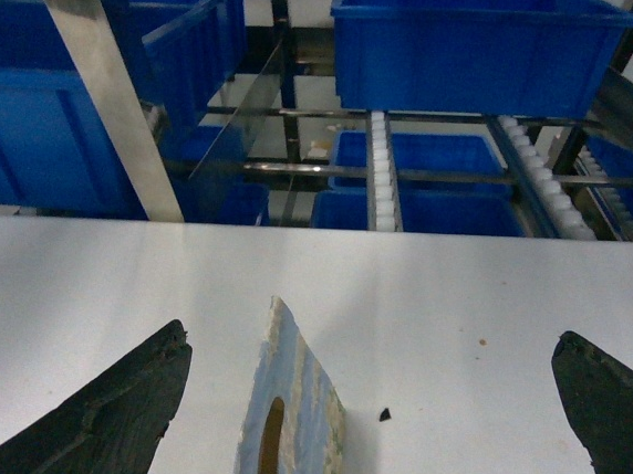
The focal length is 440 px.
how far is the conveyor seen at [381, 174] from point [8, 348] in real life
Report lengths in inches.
~17.8 inches
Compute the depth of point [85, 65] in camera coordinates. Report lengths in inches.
~12.6 inches
